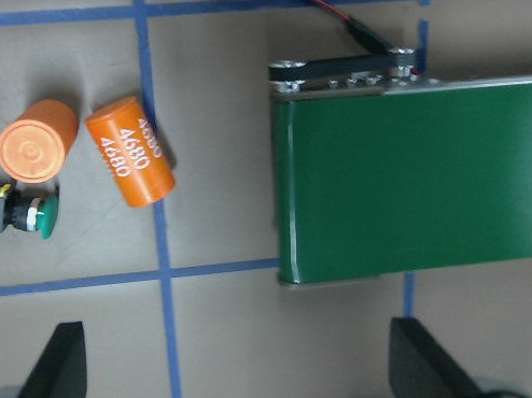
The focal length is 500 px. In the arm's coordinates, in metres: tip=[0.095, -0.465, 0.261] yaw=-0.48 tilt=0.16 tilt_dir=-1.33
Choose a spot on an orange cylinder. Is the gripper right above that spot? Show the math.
Orange cylinder: at (121, 129)
Going straight down, the gripper lands at: (174, 142)
Gap right in the image ≈ -0.043 m
Gap up in the image ≈ 0.023 m
Image right, in the arm's axes = (cos(yaw), sin(yaw)) = (cos(-0.48), sin(-0.48)) = (0.887, -0.462)
Image up, in the arm's axes = (-sin(yaw), cos(yaw)) = (0.462, 0.887)
Move = gap right · image right + gap up · image up = -0.043 · (0.887, -0.462) + 0.023 · (0.462, 0.887) = (-0.028, 0.040) m
New position = tip + move = (0.095, -0.465) + (-0.028, 0.040) = (0.067, -0.425) m
Distance to move = √((-0.028)² + 0.040²) = 0.049 m
Lined up (within 0.02 m)? 0.049 ≥ 0.02, so no
